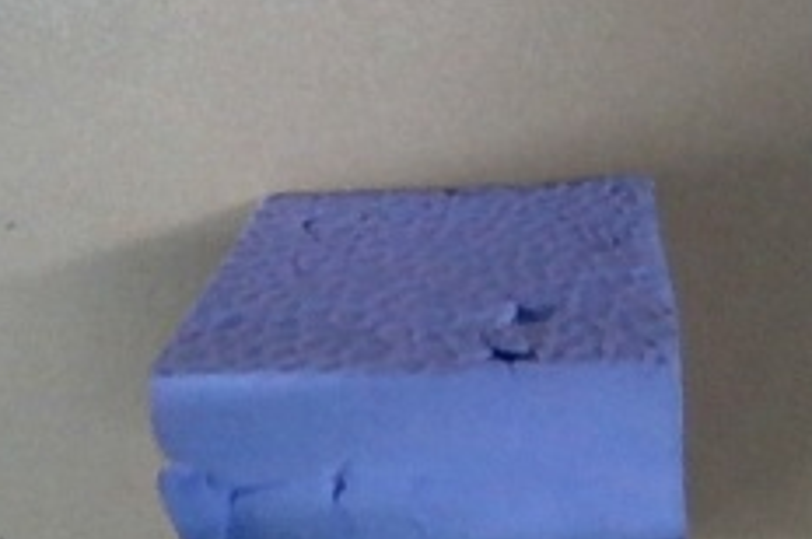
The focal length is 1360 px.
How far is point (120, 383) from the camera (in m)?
0.216
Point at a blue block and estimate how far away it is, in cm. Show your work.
Pixel: (421, 386)
Endpoints: (169, 513), (679, 495)
Size in pixels = √((679 − 169)² + (513 − 495)²) = 510 px
True size ≈ 5.8 cm
Distance = focal length × true size / size in pixels = 1360 × 5.8 / 510 = 15.5 cm
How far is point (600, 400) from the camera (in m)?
0.149
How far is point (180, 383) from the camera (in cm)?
15.1
